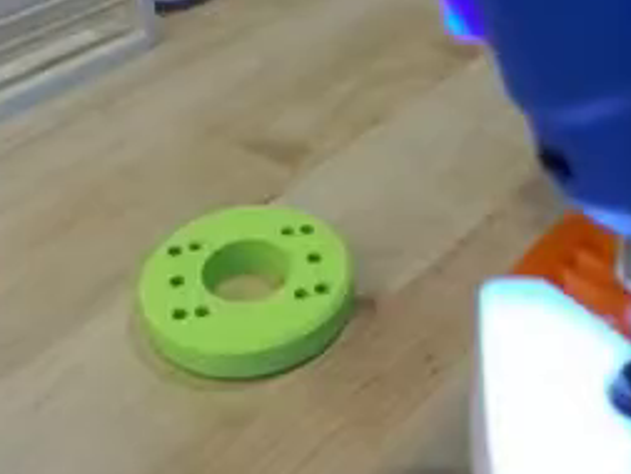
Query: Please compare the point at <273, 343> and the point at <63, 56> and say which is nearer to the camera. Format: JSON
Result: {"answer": "point at <273, 343>"}
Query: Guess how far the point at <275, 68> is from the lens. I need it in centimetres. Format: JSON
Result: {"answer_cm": 55.0}
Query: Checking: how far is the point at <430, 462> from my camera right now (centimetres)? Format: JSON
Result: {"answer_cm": 33.7}
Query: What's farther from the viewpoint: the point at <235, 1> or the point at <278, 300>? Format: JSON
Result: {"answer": "point at <235, 1>"}
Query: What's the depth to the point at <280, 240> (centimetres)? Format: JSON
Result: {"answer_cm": 40.4}
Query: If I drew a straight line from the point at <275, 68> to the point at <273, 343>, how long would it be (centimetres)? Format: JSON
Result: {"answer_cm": 23.5}
